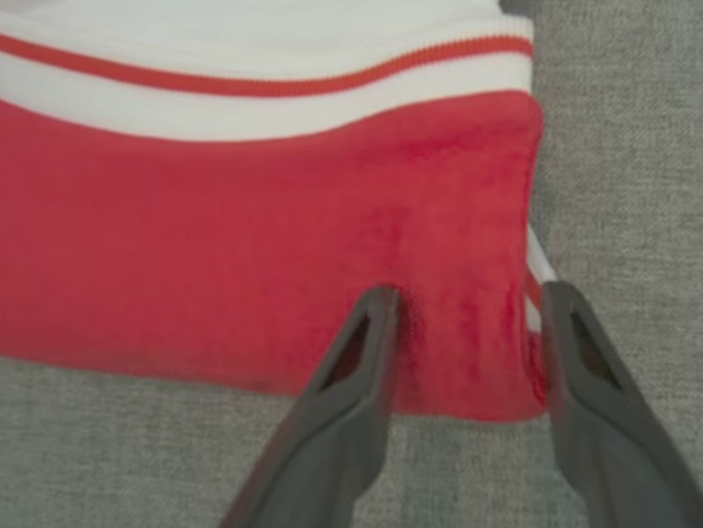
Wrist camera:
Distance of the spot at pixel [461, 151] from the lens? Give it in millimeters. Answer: 119 millimetres.
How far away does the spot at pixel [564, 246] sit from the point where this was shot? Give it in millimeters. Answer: 131 millimetres.
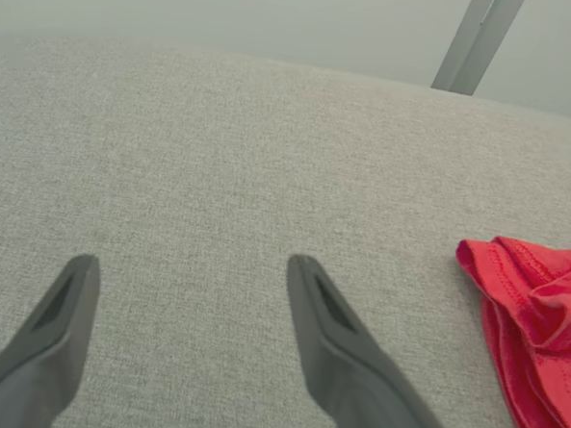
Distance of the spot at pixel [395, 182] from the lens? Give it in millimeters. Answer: 333 millimetres.
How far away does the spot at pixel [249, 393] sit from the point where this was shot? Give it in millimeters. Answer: 196 millimetres.
